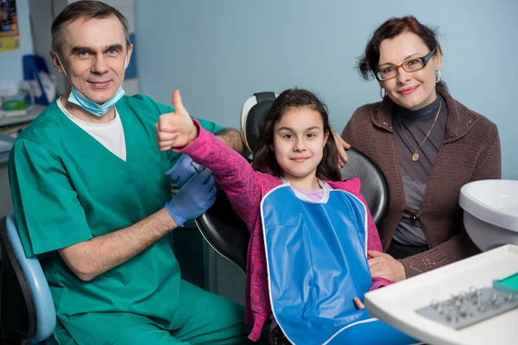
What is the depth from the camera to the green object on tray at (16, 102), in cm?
294.9
